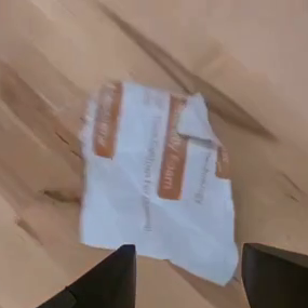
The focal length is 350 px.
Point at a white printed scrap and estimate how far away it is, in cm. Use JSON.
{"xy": [155, 178], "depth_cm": 15.1}
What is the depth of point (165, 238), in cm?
16.7
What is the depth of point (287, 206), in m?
0.161
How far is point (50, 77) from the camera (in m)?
0.167
